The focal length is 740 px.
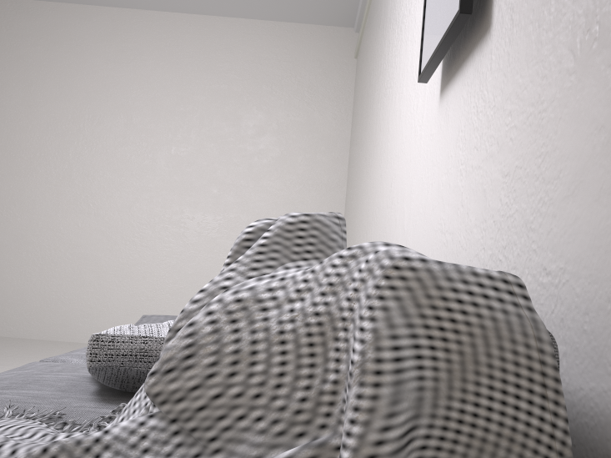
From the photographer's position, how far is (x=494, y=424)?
30.1 inches

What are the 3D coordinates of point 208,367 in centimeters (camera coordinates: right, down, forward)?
(-11, 16, 85)

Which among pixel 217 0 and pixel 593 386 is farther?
pixel 217 0

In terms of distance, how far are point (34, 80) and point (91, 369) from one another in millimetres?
6263

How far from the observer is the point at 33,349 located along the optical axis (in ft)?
20.2

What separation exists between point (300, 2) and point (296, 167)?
4.88 ft

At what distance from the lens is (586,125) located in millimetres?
1005

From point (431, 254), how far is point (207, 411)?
1.38 meters

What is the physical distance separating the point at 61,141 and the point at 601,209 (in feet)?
22.2

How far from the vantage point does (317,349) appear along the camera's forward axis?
2.66 ft

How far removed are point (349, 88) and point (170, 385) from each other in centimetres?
649

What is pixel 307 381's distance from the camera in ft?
2.62

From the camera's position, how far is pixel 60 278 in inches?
275

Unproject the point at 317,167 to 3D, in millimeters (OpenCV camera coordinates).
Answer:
(111, -588, 7077)

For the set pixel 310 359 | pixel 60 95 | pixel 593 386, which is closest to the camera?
pixel 310 359

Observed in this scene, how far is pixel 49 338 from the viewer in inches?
273

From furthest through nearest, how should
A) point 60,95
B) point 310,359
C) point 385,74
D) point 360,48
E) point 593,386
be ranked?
point 60,95, point 360,48, point 385,74, point 593,386, point 310,359

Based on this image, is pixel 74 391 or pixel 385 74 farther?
pixel 385 74

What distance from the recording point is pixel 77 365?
2047 mm

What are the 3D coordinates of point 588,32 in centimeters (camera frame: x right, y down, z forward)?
(39, -27, 103)

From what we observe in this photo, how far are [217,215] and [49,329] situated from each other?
6.25 feet

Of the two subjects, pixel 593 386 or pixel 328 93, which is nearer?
pixel 593 386

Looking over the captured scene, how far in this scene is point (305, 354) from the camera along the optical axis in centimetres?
81
